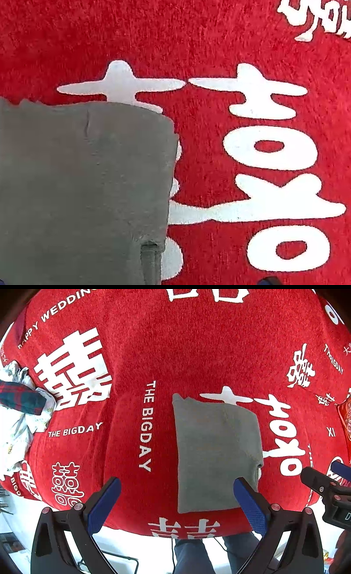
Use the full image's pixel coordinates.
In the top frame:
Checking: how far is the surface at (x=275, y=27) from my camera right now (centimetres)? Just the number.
41.0

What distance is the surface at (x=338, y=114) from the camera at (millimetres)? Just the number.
446

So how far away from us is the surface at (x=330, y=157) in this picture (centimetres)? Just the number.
40.1

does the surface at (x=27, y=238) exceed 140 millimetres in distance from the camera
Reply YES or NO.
YES

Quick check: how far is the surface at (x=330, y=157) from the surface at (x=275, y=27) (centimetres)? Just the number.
20.8

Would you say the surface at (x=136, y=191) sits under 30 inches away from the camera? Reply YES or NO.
YES

